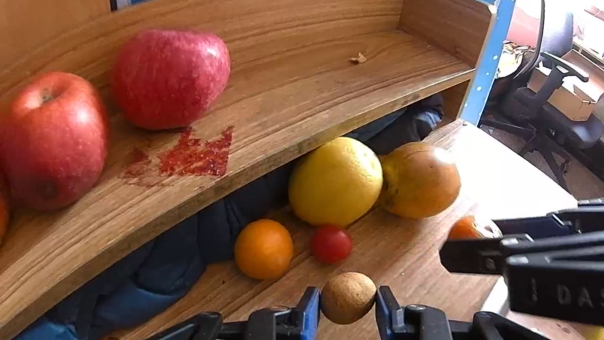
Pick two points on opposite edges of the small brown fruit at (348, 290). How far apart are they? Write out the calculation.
Actual size ≈ 2.4 cm
Endpoints: (345, 324), (351, 272)
Apparent size = √((351 - 345)² + (324 - 272)²) = 52 px
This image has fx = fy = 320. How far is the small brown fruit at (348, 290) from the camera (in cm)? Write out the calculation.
Distance from the camera = focal length × actual size / apparent size = 320 × 2.4 / 52 = 14.8 cm
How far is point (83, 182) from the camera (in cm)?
11.2
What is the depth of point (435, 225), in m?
0.235
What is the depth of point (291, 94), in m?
0.199
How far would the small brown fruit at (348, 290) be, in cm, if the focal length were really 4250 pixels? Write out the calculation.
Distance from the camera = focal length × actual size / apparent size = 4250 × 2.4 / 52 = 196.2 cm
